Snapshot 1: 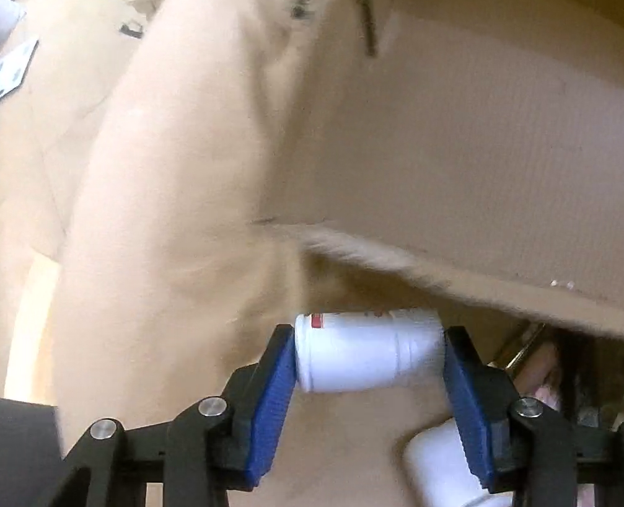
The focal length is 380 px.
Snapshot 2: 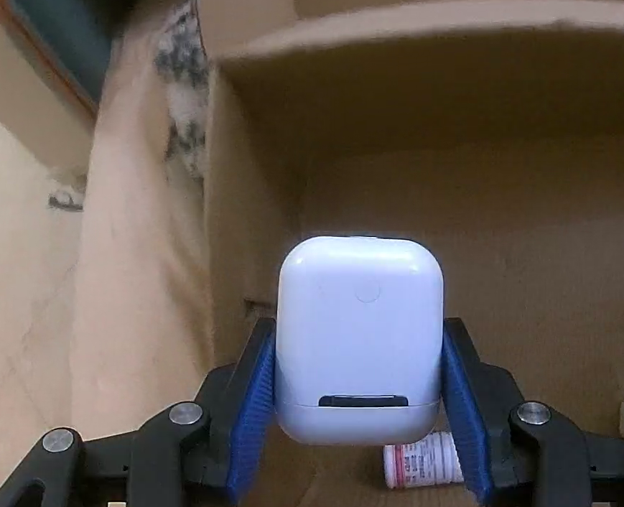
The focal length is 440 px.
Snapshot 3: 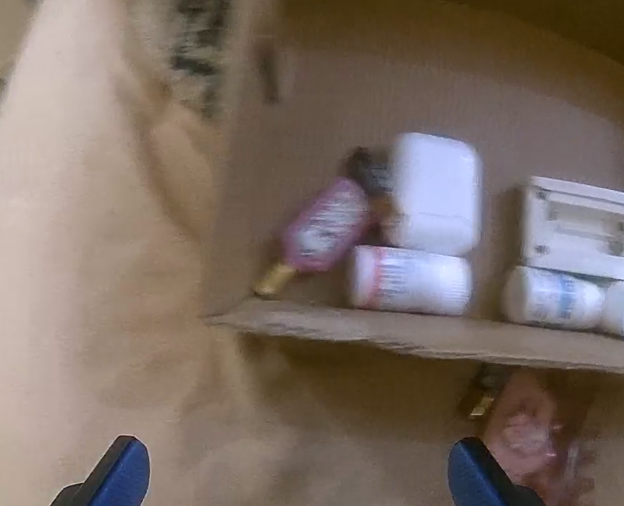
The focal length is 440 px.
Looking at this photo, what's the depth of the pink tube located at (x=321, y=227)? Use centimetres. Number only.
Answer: 19.0
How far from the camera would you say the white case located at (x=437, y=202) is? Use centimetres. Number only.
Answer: 18.8
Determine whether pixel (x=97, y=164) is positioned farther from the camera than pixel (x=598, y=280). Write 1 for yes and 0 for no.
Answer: 1
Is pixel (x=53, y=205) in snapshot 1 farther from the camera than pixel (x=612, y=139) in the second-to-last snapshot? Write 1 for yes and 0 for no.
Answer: 1
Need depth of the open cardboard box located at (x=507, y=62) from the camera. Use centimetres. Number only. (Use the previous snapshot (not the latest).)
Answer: 14.4
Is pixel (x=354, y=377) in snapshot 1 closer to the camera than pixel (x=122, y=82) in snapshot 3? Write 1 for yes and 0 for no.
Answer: 1
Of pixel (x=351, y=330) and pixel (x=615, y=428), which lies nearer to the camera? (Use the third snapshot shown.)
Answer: pixel (x=351, y=330)
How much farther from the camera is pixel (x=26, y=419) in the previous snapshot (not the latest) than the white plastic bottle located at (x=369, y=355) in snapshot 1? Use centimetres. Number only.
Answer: 70.5
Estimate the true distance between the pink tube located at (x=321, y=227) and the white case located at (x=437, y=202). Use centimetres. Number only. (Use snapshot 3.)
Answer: 5.2
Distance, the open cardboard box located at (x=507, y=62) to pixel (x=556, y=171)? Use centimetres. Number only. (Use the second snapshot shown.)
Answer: 9.6
